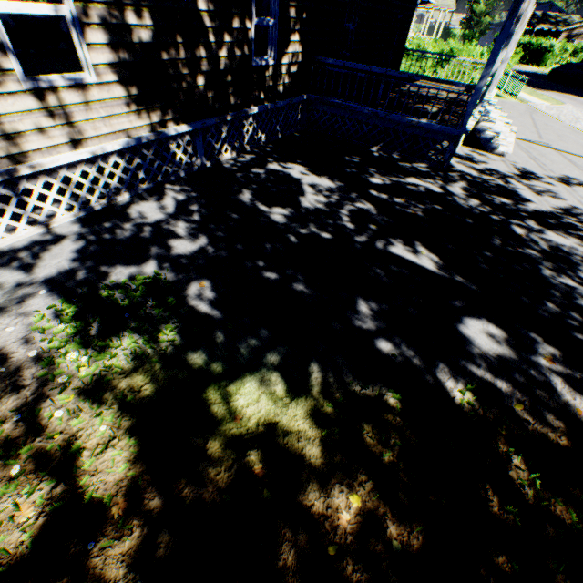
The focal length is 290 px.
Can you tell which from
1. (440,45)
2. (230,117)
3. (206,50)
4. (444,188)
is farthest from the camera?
(440,45)

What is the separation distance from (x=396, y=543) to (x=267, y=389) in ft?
5.67

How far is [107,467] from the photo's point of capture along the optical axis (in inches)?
102

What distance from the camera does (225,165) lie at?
756cm

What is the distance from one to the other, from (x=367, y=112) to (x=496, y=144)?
4.99 metres

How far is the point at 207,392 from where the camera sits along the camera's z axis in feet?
10.4

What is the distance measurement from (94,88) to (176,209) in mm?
2138

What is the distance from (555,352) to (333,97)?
360 inches

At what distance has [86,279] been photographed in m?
4.22

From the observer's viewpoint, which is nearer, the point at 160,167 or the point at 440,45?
the point at 160,167

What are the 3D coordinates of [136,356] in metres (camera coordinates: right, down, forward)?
(-1.79, 0.75, 3.36)

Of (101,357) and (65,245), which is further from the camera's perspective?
(65,245)

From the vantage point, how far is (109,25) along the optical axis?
4.44 metres

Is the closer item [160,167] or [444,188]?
[160,167]

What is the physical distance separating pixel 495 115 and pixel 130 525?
15.6 m

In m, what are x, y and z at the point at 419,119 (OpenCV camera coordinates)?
(3.69, -4.96, 8.41)

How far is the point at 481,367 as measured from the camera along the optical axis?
3.74 m

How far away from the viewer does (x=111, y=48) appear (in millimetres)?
4590

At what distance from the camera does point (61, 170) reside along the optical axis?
4.80m

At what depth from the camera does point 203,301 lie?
4.11 meters

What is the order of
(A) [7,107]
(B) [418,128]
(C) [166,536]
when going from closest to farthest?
(C) [166,536]
(A) [7,107]
(B) [418,128]

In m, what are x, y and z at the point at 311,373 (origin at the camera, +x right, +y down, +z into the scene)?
(0.23, 0.98, 3.45)

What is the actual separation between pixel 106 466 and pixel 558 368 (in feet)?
17.5
